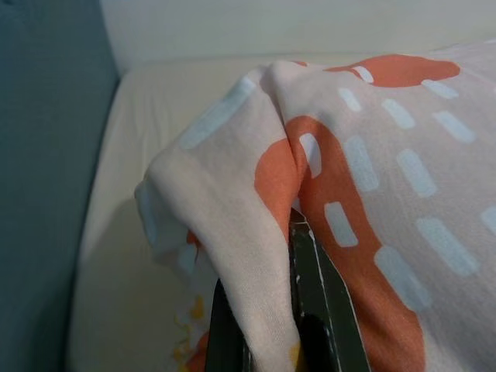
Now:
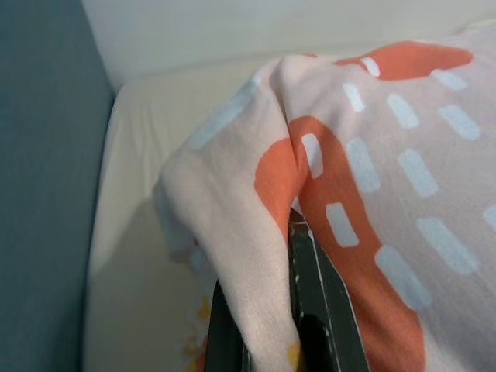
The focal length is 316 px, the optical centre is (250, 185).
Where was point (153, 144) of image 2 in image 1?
[152, 127]
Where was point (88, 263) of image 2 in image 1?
[82, 232]
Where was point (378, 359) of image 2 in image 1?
on the gripper
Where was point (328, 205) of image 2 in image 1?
moved
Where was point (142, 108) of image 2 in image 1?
[145, 93]
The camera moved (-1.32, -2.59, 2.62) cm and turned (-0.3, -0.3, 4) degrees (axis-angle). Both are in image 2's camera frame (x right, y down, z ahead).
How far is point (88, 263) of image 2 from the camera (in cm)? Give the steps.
Match in image 1: (82, 232)
Lens distortion: small
Corrected for the turn = (82, 232) rotated by (0.3, 0.3, -4) degrees = (88, 242)
Shift in y = 242 − 263 = -21 px
Pixels from centre = 242 − 185 = 57 px
Depth = (focal length × move down − pixels from centre × move ahead) / shift = (316 × (-2.59) − 57 × 2.62) / (-21) = (-818.44 − 149.34) / (-21) = -967.78 / (-21) = 46.1 cm
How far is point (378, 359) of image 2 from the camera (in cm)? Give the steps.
Match in image 1: it moves with the camera, so can't triangulate
Depth by eye ≈ 7.6 cm
